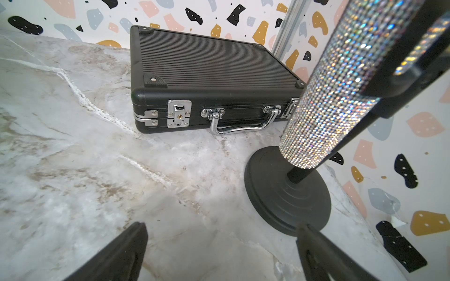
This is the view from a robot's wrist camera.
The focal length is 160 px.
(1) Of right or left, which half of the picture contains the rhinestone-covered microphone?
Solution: Right.
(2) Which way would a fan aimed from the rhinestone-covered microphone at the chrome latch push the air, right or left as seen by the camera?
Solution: Left.
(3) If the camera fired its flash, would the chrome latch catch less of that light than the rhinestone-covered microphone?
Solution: Yes.
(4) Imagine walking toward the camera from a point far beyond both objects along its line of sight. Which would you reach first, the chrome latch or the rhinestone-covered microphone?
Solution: The chrome latch.
